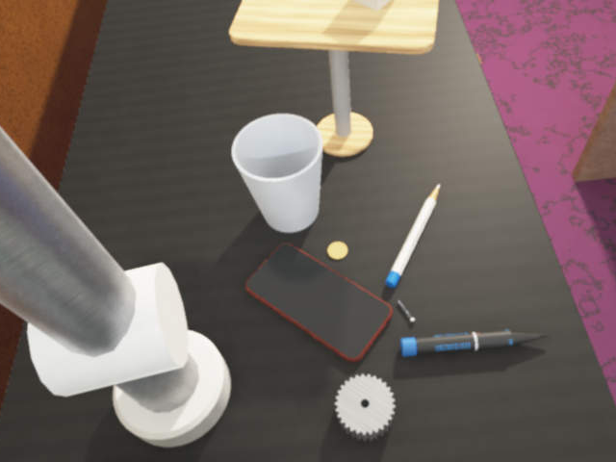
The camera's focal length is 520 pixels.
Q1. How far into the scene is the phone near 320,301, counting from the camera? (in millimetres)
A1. approximately 512 mm

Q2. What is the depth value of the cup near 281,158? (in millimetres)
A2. approximately 568 mm

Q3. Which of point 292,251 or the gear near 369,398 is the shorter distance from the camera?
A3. the gear near 369,398

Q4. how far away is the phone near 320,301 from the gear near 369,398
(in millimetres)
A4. approximately 110 mm

